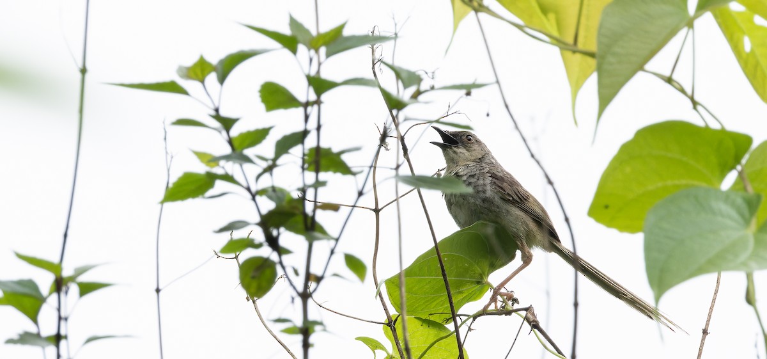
**Is point column 627, row 201 nearer the camera than the bird at column 514, row 213 is?
(1) No (2) Yes**
(2)

**whether point column 427, row 297 is farther from the viewer than point column 651, row 152
(1) No (2) Yes**
(2)

**i need the depth for point column 672, row 234
(1) 0.183m (2) 0.293m**
(2)

**How far apart are point column 651, row 152 and the bird at column 514, row 213 in real space, point to point?
(1) 0.147m (2) 0.226m (3) 0.531m (4) 0.346m**
(2)

